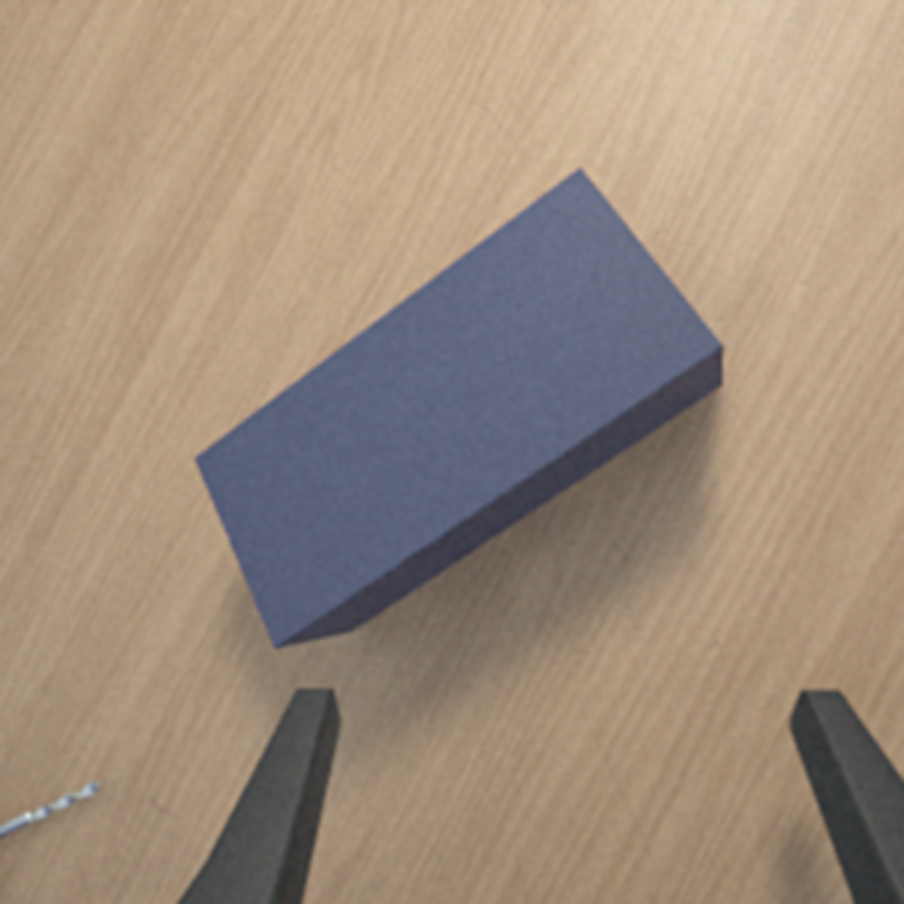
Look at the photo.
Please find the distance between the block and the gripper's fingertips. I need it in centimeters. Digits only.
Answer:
6.1
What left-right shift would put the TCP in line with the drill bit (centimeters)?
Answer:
left 14.8
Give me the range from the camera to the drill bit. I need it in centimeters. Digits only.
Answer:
19.6
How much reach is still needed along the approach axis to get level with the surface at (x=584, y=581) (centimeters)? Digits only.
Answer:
3.9
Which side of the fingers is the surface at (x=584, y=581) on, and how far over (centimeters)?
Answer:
right 0.8
